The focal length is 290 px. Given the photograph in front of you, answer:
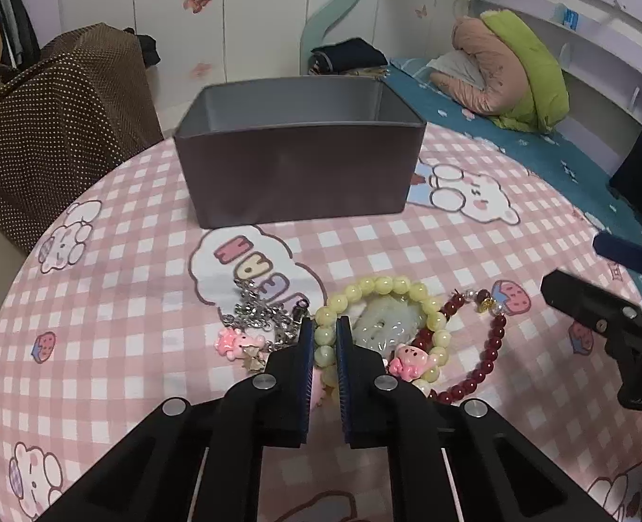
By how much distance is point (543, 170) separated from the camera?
2.743 ft

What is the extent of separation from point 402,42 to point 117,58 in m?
1.512

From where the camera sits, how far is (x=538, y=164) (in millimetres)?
857

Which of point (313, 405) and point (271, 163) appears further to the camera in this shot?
point (271, 163)

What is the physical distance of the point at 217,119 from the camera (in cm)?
21.1

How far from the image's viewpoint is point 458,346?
138 mm

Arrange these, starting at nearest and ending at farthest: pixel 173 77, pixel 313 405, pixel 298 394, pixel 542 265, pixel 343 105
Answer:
pixel 298 394, pixel 313 405, pixel 542 265, pixel 343 105, pixel 173 77

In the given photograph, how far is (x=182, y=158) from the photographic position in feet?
0.464

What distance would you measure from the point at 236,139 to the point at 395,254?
113 mm

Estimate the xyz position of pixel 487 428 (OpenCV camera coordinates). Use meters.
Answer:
(0.042, 0.043, 0.056)

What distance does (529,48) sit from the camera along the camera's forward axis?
819 millimetres

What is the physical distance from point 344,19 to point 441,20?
0.696 metres

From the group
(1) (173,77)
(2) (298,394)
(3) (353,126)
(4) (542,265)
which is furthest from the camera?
(1) (173,77)

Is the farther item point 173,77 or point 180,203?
point 173,77

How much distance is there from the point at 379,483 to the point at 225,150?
0.177 meters

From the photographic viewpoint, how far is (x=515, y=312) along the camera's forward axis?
150mm

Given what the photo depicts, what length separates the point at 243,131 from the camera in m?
0.136

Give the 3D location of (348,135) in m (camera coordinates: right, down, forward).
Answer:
(0.015, -0.067, 0.146)

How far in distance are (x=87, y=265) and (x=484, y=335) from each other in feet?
0.854

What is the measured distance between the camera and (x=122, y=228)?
184 millimetres

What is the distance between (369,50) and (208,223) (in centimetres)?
135.3

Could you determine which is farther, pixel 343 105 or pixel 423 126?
pixel 343 105

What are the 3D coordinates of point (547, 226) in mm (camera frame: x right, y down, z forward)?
(199, -29, 201)
